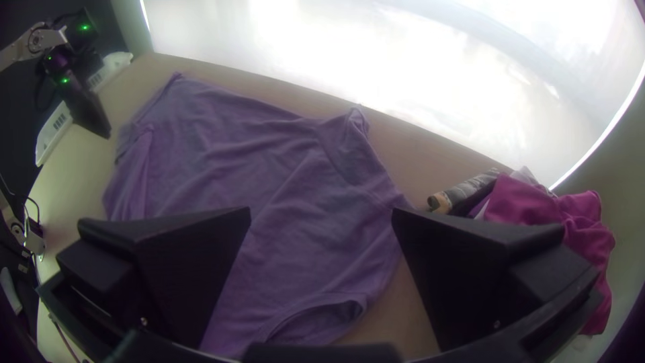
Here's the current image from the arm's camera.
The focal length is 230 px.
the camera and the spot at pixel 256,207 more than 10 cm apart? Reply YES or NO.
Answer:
YES
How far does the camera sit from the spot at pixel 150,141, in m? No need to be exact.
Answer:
0.35 m
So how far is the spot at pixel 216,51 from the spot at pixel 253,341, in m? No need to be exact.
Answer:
0.92 m
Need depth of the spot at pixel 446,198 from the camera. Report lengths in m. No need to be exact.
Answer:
0.27 m
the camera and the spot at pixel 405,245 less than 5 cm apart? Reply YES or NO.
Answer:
NO
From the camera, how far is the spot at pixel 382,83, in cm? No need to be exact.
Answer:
60 cm
